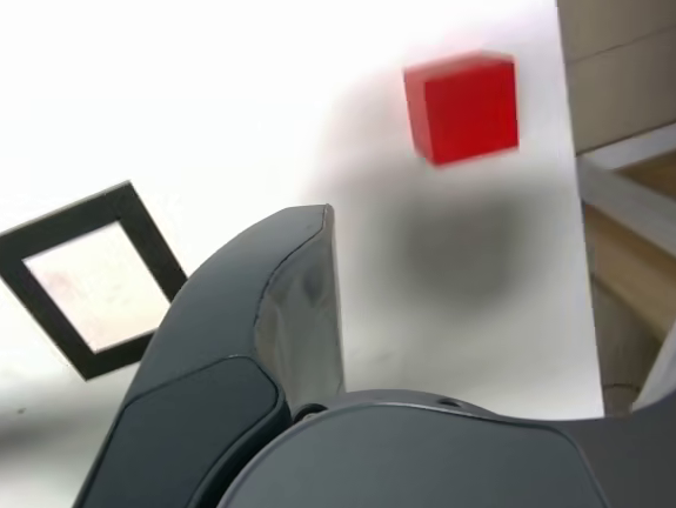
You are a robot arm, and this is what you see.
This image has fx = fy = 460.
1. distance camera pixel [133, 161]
235 mm
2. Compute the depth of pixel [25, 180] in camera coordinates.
234 mm
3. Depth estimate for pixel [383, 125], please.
239 mm
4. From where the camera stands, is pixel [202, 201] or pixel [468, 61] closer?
Pixel [468, 61]
